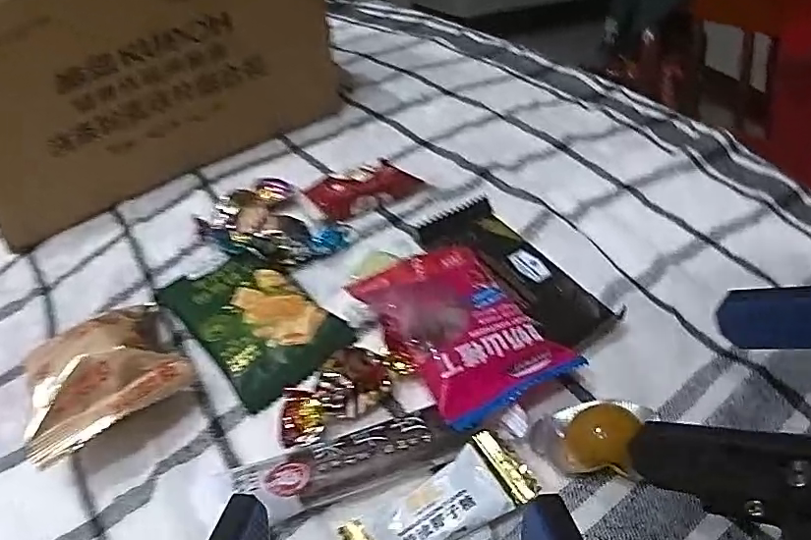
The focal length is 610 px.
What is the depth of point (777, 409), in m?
0.20
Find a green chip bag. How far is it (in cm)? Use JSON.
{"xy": [251, 313], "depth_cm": 24.1}
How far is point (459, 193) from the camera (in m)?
0.30
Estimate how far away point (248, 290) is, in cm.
25.0
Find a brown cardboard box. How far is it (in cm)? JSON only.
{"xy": [142, 56], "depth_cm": 28.1}
